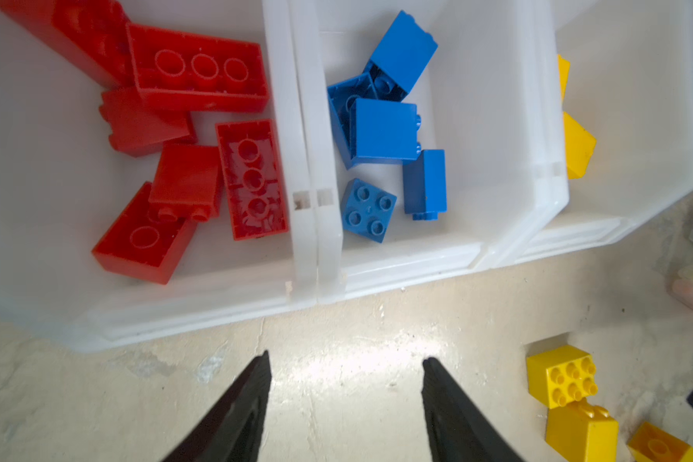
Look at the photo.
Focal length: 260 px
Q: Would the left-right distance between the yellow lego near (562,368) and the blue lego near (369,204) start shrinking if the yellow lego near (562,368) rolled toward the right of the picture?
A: No.
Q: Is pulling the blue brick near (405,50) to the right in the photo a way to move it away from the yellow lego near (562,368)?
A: No.
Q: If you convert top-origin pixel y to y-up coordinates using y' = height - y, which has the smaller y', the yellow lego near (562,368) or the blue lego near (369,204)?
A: The yellow lego.
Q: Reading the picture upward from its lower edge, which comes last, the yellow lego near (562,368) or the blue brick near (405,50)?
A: The blue brick.
